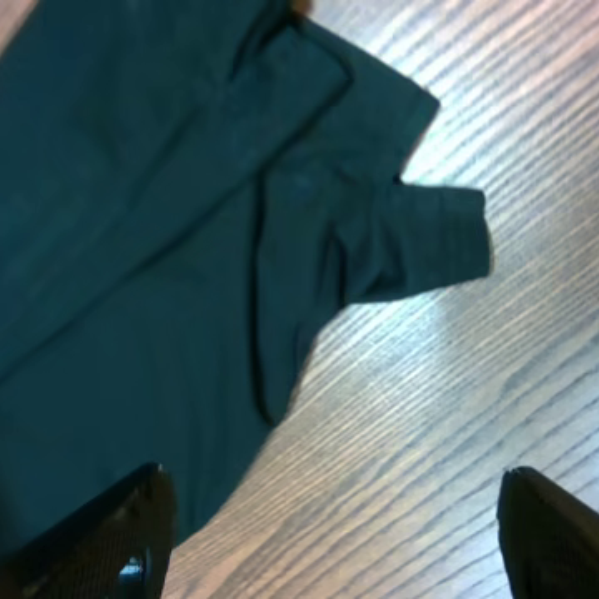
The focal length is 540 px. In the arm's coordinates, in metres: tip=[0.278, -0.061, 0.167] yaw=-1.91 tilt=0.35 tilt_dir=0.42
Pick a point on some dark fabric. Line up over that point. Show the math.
Dark fabric: pixel (152, 210)
Going straight down, the gripper lands at: (424, 305)
Error right in the picture ~ -0.146 m
Error up in the picture ~ 0.045 m
Picture right, in the arm's axes = (cos(yaw), sin(yaw)) = (cos(-1.91), sin(-1.91)) = (-0.333, -0.943)
Picture up, in the arm's axes = (-sin(yaw), cos(yaw)) = (0.943, -0.333)
Move = error right * picture right + error up * picture up = -0.146 * (-0.333, -0.943) + 0.045 * (0.943, -0.333) = (0.091, 0.123) m
Goal = tip + move = (0.278, -0.061) + (0.091, 0.123) = (0.369, 0.062) m
Distance to move = sqrt(0.091**2 + 0.123**2) = 0.153 m
Lined up already (within 0.02 m)? 0.153 >= 0.02, so no
